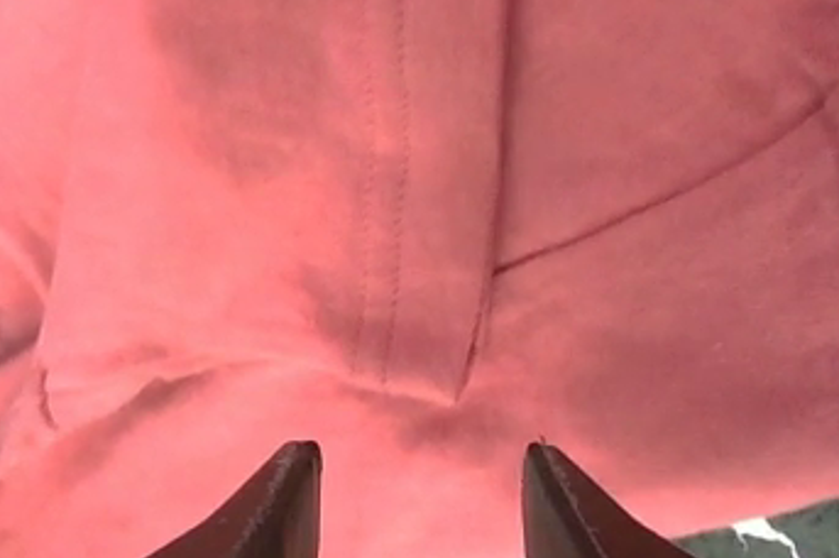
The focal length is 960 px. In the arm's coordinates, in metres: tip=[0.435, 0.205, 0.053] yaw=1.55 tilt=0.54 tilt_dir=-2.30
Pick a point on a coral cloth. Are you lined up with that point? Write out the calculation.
Coral cloth: at (705, 118)
Where the gripper would land: (500, 359)
Error right in the picture: about 0.030 m
Error up in the picture: about 0.049 m
Picture right, in the arm's axes = (cos(yaw), sin(yaw)) = (cos(1.55), sin(1.55)) = (0.021, 1.000)
Picture up, in the arm's axes = (-sin(yaw), cos(yaw)) = (-1.000, 0.021)
Move = error right * picture right + error up * picture up = 0.030 * (0.021, 1.000) + 0.049 * (-1.000, 0.021) = (-0.048, 0.031) m
Goal = tip + move = (0.435, 0.205) + (-0.048, 0.031) = (0.387, 0.236) m
Distance to move = sqrt((-0.048)^2 + 0.031^2) = 0.057 m
Lined up (within 0.02 m)? 0.057 >= 0.02, so no
